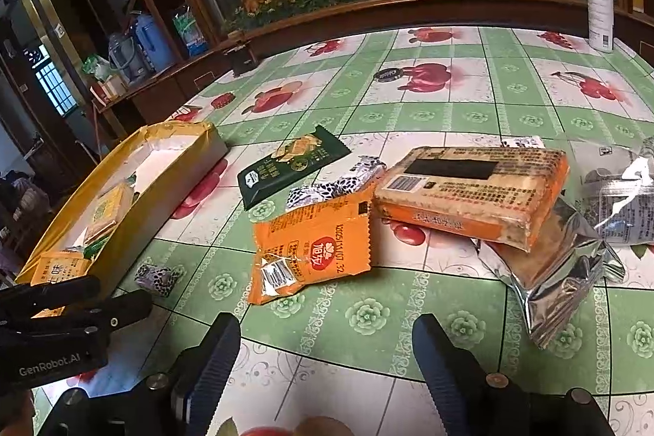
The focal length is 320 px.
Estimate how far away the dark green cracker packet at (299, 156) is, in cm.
27.9
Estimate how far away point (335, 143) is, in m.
0.261
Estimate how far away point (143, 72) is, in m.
1.381
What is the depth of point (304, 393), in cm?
14.0
